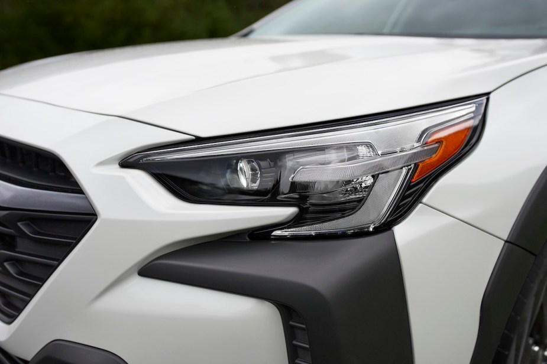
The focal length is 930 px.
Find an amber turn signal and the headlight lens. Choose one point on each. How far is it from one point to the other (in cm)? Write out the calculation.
Amber turn signal: pixel (445, 147), depth ≈ 158.5 cm
Headlight lens: pixel (324, 168), depth ≈ 154.2 cm
Offset in the image plane ≈ 21.3 cm
Depth offset = 158.5 - 154.2 = 4.3 cm
Distance = √(offset in the image plane² + depth offset²) = √(21.3² + 4.3²) = 21.7 cm
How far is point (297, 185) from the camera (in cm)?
154.1
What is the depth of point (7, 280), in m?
1.665
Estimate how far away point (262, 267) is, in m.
1.479
